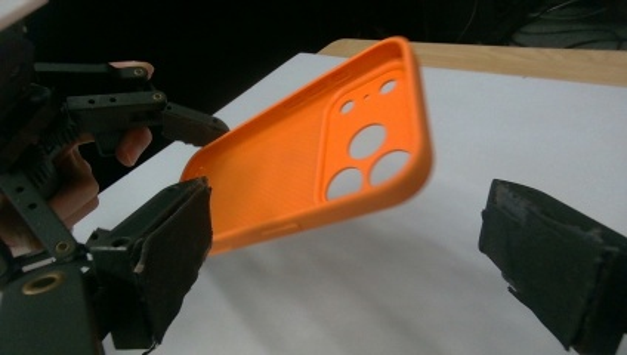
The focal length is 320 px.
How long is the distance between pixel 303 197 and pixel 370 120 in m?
0.04

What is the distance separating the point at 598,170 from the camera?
23.5 centimetres

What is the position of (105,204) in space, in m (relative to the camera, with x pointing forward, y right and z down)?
(0.454, -0.294, 0.039)

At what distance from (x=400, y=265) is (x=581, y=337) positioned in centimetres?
17.6

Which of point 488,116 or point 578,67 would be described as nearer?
point 488,116

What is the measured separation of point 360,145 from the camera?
0.35 m

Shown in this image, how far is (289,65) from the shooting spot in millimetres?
581

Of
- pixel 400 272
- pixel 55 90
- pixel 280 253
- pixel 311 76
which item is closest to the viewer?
pixel 55 90

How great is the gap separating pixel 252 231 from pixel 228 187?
0.06 m

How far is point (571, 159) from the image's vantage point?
250 mm

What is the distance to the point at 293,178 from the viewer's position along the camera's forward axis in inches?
5.77

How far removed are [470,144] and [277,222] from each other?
0.24m

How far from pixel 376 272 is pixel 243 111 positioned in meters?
0.36

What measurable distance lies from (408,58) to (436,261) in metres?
0.16

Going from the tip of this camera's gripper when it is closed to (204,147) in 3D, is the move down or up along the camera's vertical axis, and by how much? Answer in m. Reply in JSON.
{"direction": "up", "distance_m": 0.027}

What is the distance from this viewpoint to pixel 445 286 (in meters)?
0.22

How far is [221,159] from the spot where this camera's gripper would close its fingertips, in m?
0.11

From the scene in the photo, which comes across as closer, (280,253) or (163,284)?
(163,284)

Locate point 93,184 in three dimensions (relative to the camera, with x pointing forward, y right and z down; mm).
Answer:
(211, -145, 5)

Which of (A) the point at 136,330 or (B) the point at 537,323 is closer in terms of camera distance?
(A) the point at 136,330

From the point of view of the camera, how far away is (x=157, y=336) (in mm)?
67

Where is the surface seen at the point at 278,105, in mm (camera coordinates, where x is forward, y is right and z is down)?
(169, -18, -38)

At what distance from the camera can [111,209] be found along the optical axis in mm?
439

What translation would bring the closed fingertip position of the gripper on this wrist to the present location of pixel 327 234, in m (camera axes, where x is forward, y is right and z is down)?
(0.170, 0.004, 0.042)

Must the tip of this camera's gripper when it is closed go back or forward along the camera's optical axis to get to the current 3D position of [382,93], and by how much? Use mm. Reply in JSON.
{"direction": "forward", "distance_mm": 23}

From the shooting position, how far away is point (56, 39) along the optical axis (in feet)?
2.48

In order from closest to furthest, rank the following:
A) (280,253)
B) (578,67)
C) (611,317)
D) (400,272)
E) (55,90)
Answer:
(611,317), (55,90), (400,272), (280,253), (578,67)
